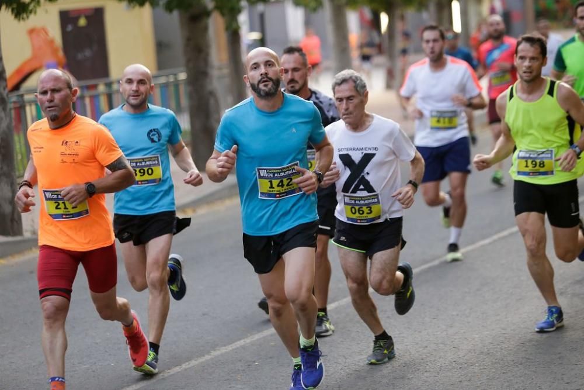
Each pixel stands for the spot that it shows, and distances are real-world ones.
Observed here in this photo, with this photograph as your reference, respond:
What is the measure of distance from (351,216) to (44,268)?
80.3 inches

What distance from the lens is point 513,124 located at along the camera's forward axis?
7.10 m

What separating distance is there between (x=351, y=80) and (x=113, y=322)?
307 cm

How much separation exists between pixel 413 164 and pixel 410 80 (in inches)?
150

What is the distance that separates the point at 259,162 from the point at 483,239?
17.2 ft

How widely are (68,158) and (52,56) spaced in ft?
55.7

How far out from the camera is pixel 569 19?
2009 inches

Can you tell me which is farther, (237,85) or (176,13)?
(176,13)

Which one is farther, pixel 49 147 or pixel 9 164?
pixel 9 164

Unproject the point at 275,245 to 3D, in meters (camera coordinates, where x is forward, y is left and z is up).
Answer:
(5.97, 0.10, -0.30)

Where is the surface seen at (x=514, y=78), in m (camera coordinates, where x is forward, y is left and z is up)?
(13.80, -3.08, 1.61)

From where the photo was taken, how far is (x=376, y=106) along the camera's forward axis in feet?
85.4

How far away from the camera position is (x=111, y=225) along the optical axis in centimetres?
617

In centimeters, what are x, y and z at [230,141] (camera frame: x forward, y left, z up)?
(589, 36, 32)

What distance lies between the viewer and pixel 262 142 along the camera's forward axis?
5836mm

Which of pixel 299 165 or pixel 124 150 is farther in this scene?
pixel 124 150

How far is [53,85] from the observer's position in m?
5.89

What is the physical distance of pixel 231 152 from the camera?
5629mm

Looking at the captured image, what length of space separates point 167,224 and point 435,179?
3719mm

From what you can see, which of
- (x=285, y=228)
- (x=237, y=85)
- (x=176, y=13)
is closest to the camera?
(x=285, y=228)

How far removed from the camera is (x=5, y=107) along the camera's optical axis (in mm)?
11734

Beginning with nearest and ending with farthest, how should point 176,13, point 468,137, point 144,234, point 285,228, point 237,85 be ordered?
point 285,228 → point 144,234 → point 468,137 → point 237,85 → point 176,13

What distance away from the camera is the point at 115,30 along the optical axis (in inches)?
1026
